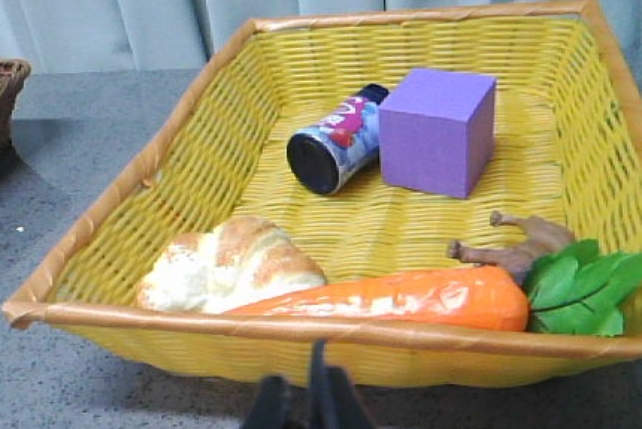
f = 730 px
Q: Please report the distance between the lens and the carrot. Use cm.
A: 30.1 centimeters.
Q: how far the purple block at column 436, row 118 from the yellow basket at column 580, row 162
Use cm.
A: 9.3 centimeters.
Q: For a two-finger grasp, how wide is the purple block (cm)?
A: 7.8 centimeters.
